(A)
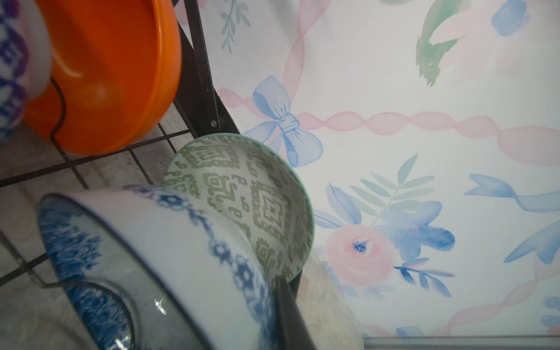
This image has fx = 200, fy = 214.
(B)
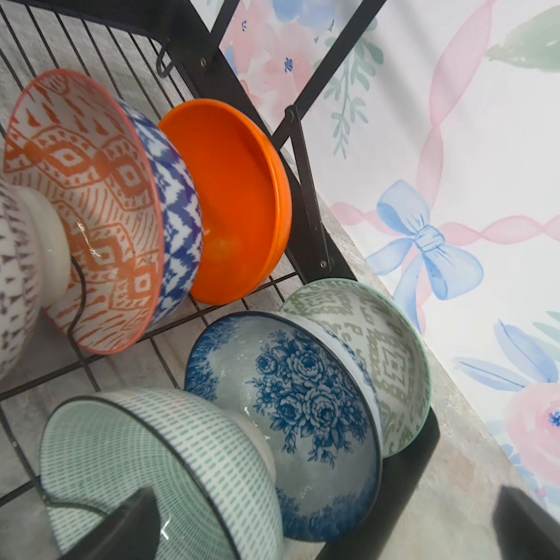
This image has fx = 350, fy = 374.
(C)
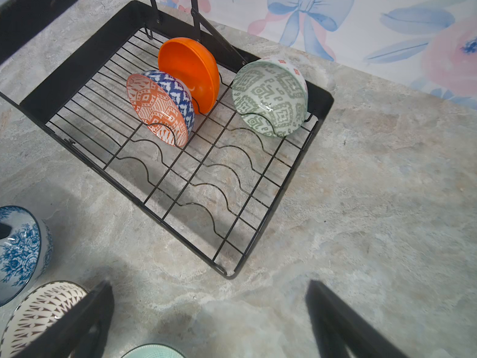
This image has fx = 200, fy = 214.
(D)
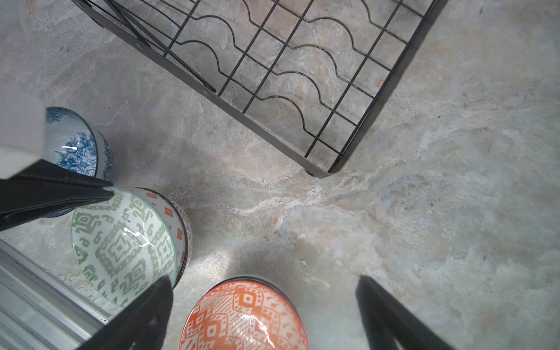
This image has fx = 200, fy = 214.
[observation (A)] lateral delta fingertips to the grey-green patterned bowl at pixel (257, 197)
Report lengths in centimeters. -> 0.5 centimeters left.
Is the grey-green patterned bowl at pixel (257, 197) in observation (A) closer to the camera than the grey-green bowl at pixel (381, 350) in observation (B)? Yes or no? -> Yes.
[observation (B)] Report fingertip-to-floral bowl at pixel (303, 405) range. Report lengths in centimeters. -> 14.0 centimeters.
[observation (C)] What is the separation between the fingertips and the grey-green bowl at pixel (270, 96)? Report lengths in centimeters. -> 32.1 centimeters.
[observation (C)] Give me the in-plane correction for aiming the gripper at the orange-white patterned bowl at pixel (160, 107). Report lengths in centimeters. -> 8.3 centimeters left, 2.6 centimeters up.
